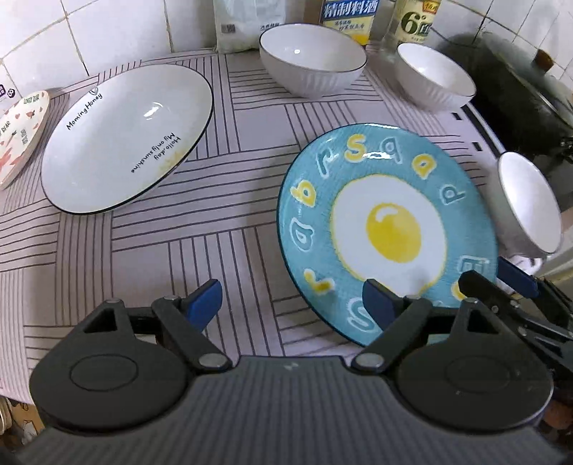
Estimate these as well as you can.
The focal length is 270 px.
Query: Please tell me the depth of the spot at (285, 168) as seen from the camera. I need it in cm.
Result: 24.9 cm
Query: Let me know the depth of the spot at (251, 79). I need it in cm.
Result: 29.9 cm
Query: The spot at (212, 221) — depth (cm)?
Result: 22.0 cm
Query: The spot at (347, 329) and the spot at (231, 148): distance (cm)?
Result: 19.3 cm
